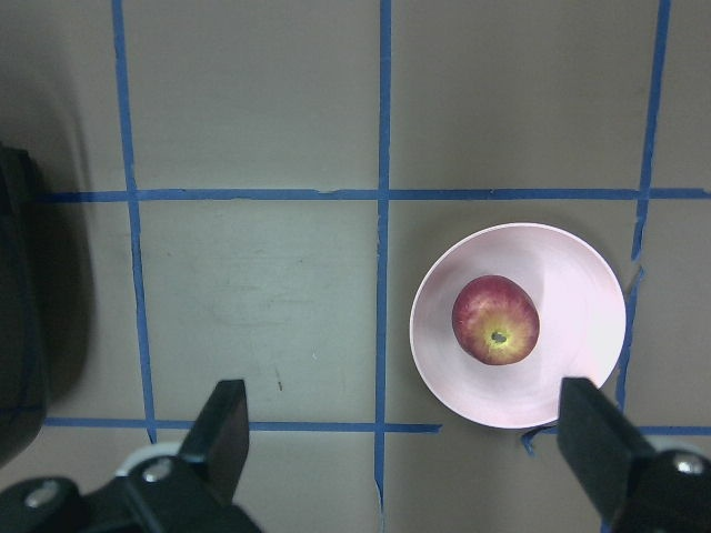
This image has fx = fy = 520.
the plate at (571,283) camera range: 48.9 centimeters
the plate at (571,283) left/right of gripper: right
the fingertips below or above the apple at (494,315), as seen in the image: below
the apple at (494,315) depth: 43.1 centimeters
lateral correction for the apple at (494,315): right
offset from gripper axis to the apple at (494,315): right 9.1 centimeters and down 5.9 centimeters
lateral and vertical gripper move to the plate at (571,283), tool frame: right 17.6 centimeters and down 4.7 centimeters
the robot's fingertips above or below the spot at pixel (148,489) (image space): above
